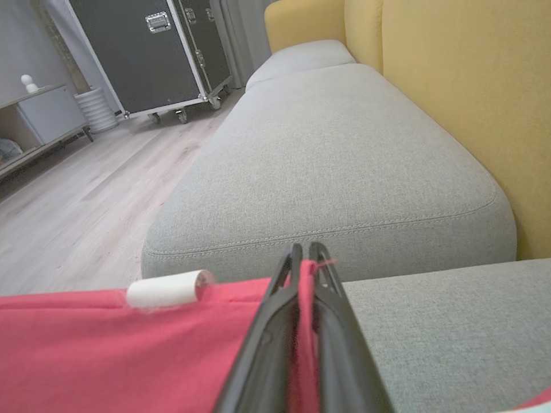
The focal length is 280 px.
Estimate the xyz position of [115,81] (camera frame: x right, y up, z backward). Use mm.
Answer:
(-1206, 943, -2308)

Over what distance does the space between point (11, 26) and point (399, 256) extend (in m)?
3.481

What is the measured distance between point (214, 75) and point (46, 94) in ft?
4.153

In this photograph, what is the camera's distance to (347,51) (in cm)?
154.1

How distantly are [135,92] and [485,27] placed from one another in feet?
8.057

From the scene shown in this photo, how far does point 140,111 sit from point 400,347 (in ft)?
8.716

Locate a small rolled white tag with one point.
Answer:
(167, 288)

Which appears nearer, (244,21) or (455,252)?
(455,252)

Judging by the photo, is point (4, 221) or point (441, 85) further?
point (4, 221)

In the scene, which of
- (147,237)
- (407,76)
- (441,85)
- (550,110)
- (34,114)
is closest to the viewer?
(550,110)

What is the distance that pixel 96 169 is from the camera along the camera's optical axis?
1.970 m

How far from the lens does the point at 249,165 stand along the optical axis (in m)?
0.508

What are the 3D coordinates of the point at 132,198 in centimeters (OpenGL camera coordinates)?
(-68.4, 3.7, -143.3)

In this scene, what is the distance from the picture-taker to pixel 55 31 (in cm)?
258.6

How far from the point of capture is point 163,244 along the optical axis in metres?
0.421

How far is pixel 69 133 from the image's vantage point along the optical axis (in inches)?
95.71

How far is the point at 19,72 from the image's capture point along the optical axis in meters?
2.474

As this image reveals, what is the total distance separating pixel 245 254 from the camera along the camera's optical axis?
1.251 ft
